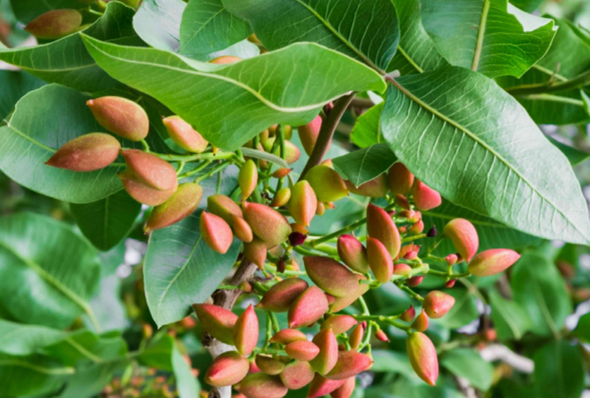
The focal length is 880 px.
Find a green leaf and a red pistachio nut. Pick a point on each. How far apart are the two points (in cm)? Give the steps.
Green leaf: pixel (238, 85), depth ≈ 24.1 cm
Red pistachio nut: pixel (86, 152), depth ≈ 25.9 cm
Gap across the image ≈ 4.9 cm
Depth gap = 25.9 - 24.1 = 1.8 cm
Total distance = sqrt(gap across the image^2 + depth gap^2) = sqrt(4.9^2 + 1.8^2) = 5.2 cm
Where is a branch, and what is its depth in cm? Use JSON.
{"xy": [327, 133], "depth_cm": 29.7}
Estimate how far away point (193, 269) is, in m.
0.300
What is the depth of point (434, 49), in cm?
30.7
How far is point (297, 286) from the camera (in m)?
0.285
